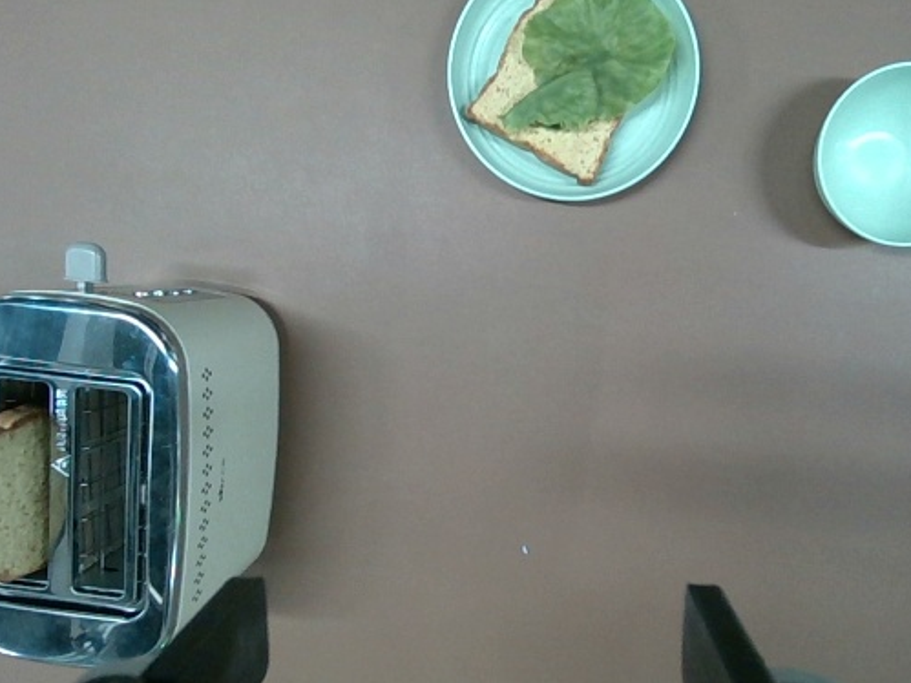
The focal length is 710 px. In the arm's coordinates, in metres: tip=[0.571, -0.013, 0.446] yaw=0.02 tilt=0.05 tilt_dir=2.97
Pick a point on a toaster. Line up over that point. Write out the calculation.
Toaster: pixel (156, 378)
Going straight down, the gripper lands at: (534, 386)
Offset right in the image ≈ -0.231 m
Offset up in the image ≈ 0.030 m
Image right, in the arm's axes = (cos(yaw), sin(yaw)) = (cos(0.02), sin(0.02)) = (1.000, 0.020)
Image up, in the arm's axes = (-sin(yaw), cos(yaw)) = (-0.020, 1.000)
Move = offset right × image right + offset up × image up = -0.231 × (1.000, 0.020) + 0.030 × (-0.020, 1.000) = (-0.232, 0.025) m
New position = tip + move = (0.571, -0.013) + (-0.232, 0.025) = (0.339, 0.012) m
Length of the move = √((-0.232)² + 0.025²) = 0.233 m
Lined up before moving (within 0.02 m)? 0.233 ≥ 0.02, so no
